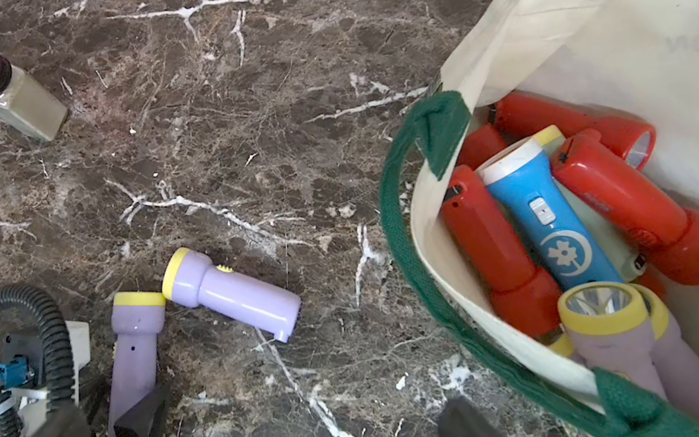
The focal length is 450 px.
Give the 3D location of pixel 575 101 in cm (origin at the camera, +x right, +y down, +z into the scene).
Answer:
(18.7, -9.6, 42.1)

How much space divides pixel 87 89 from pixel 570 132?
0.478 meters

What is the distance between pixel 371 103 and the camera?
46.8cm

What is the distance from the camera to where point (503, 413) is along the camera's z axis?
412 millimetres

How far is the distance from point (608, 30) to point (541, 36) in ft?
0.312

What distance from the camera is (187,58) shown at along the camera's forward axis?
1.530 ft

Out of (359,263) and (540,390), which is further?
(359,263)

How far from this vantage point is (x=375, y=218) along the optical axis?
0.440 m

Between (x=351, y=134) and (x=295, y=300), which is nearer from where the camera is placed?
(x=295, y=300)

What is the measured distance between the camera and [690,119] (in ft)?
1.183

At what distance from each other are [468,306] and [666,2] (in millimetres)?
240

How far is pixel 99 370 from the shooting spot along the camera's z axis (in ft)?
1.274

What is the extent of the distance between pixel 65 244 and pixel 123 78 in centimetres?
18.2

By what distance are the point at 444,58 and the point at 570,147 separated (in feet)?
0.582

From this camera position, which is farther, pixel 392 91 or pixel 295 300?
pixel 392 91

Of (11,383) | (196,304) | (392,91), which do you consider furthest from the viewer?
(392,91)

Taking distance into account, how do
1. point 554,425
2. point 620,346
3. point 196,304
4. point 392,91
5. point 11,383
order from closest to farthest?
point 11,383 < point 620,346 < point 196,304 < point 554,425 < point 392,91

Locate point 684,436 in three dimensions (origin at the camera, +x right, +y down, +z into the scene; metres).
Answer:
(0.121, 0.074, 0.205)

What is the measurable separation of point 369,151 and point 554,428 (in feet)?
0.860

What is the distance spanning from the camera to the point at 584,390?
0.226 m

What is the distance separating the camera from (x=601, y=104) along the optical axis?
1.330 ft

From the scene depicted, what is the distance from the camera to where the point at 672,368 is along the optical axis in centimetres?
36.7

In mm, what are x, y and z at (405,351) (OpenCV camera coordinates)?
(43, 105, 416)
